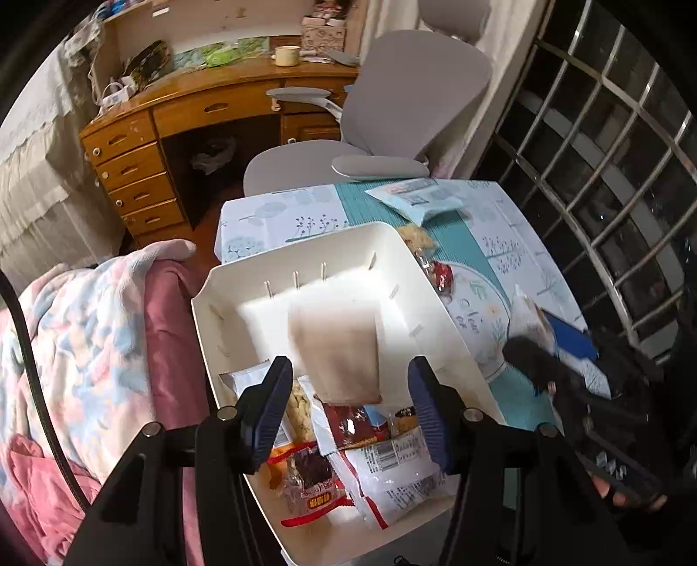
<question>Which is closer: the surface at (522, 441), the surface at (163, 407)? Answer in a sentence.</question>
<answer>The surface at (522, 441) is in front.</answer>
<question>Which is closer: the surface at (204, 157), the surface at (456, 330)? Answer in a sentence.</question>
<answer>The surface at (456, 330) is in front.</answer>
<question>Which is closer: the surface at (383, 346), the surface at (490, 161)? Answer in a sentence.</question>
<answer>The surface at (383, 346) is in front.</answer>
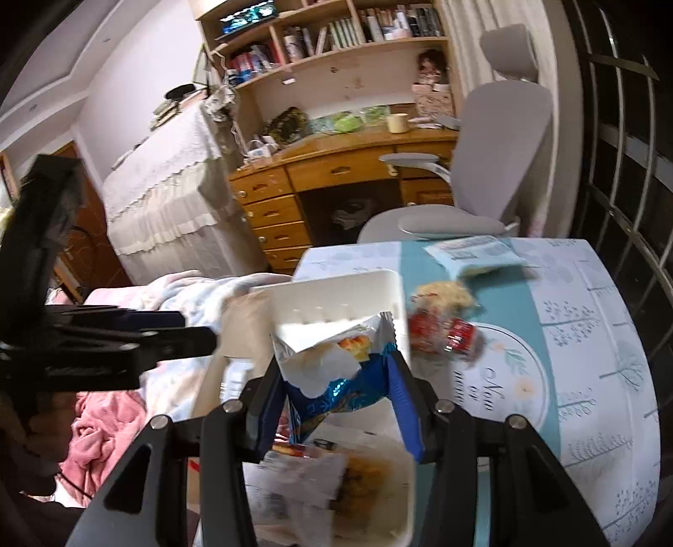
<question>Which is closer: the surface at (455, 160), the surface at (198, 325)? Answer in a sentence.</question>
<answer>The surface at (198, 325) is in front.</answer>
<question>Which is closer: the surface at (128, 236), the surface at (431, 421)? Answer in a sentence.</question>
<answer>The surface at (431, 421) is in front.</answer>
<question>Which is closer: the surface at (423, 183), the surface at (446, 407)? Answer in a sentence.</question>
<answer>The surface at (446, 407) is in front.</answer>
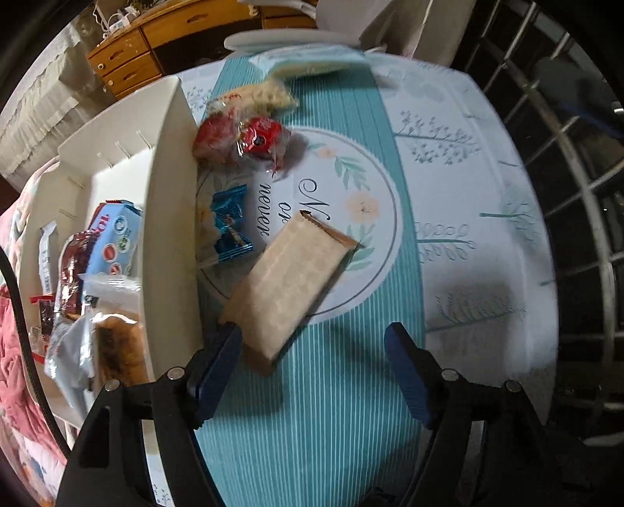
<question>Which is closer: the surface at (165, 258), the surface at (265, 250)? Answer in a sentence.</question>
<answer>The surface at (165, 258) is in front.</answer>
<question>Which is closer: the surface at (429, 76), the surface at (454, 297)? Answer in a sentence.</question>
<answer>The surface at (454, 297) is in front.</answer>
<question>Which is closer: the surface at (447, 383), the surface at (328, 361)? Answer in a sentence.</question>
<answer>The surface at (447, 383) is in front.</answer>
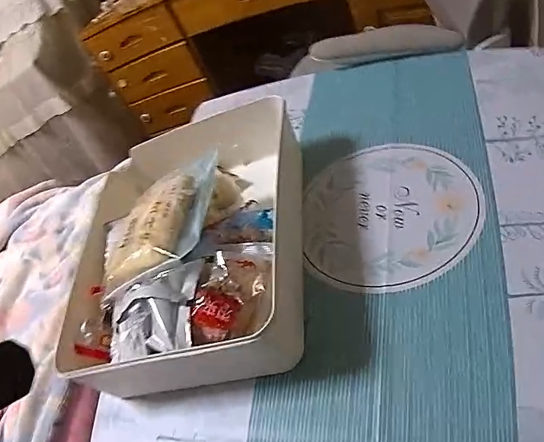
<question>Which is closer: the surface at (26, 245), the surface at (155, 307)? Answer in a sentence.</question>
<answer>The surface at (155, 307) is in front.</answer>
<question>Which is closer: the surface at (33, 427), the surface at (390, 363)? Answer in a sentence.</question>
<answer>The surface at (390, 363) is in front.</answer>
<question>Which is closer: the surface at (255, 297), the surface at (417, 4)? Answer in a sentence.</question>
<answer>The surface at (255, 297) is in front.</answer>
